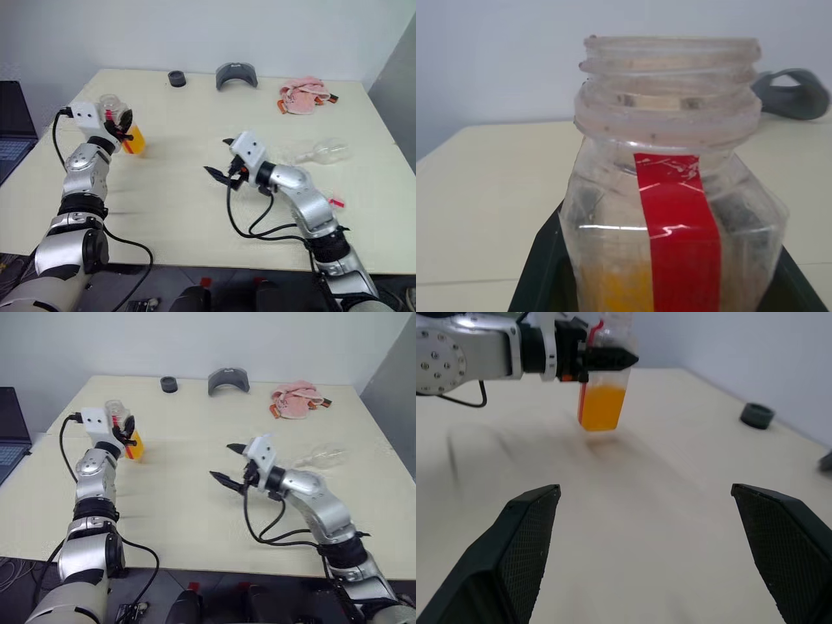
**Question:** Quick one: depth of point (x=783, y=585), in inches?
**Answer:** 2.8

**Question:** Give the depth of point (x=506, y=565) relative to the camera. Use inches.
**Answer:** 2.4

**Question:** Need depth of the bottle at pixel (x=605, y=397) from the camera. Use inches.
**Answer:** 12.8

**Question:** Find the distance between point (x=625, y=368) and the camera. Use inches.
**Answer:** 12.0

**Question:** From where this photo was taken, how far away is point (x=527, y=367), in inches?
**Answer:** 10.2

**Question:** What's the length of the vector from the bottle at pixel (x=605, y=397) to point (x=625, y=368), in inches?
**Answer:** 1.7

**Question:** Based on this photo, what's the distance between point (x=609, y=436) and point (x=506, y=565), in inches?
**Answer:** 12.9

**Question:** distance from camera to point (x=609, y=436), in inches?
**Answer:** 15.0

